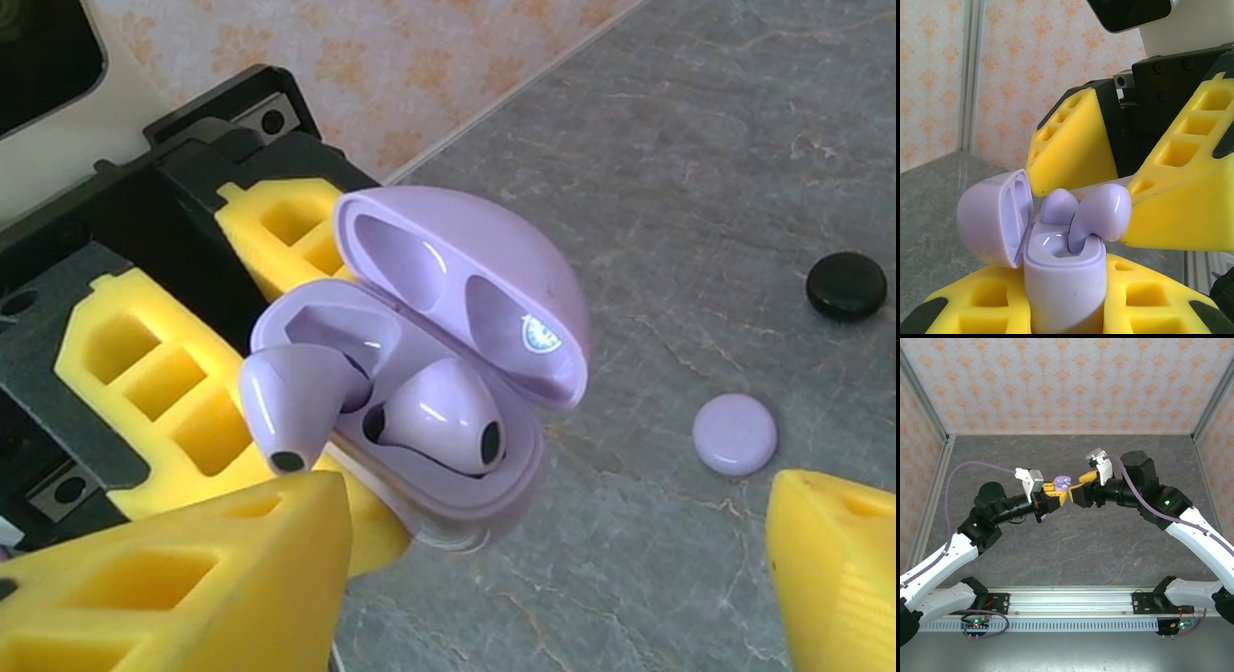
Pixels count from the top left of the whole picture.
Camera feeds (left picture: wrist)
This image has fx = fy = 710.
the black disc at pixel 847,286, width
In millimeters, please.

It measures about 49 mm.

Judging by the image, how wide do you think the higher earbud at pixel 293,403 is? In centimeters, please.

Approximately 1.5 cm.

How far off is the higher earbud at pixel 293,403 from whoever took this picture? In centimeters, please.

That's 9.2 cm.

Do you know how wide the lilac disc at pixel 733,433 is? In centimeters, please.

The lilac disc at pixel 733,433: about 5.0 cm.

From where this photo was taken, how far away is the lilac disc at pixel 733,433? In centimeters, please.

Looks like 42.1 cm.

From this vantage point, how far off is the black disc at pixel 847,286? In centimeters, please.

Approximately 45.5 cm.

